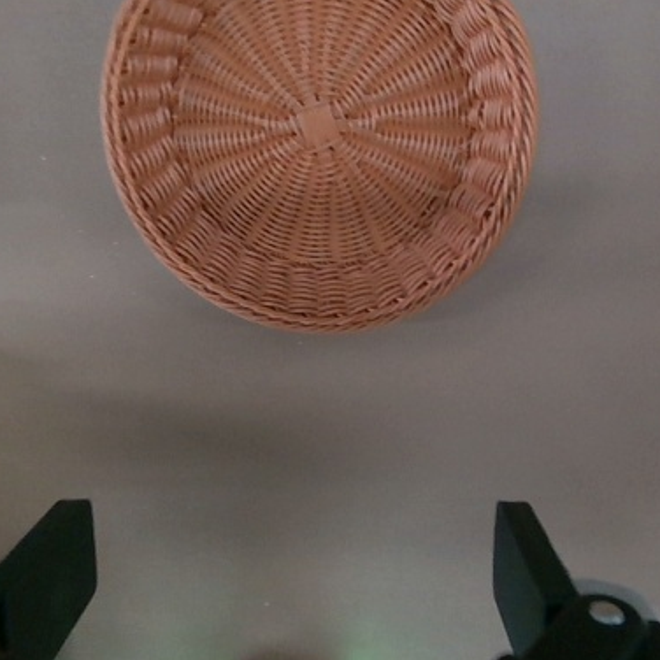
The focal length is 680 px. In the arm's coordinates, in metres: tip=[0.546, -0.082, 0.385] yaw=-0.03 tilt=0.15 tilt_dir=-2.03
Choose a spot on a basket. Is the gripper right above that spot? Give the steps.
Basket: pixel (320, 125)
Spot straight below the gripper: (361, 217)
Gap right in the picture ≈ -0.030 m
Gap up in the picture ≈ 0.069 m
Picture right, in the arm's axes = (cos(yaw), sin(yaw)) = (cos(-0.03), sin(-0.03)) = (1.000, -0.030)
Picture up, in the arm's axes = (-sin(yaw), cos(yaw)) = (0.030, 1.000)
Move = gap right · picture right + gap up · picture up = -0.030 · (1.000, -0.030) + 0.069 · (0.030, 1.000) = (-0.028, 0.070) m
New position = tip + move = (0.546, -0.082) + (-0.028, 0.070) = (0.518, -0.012) m
Length of the move = √((-0.028)² + 0.070²) = 0.075 m
Lined up (within 0.02 m)? 0.075 ≥ 0.02, so no
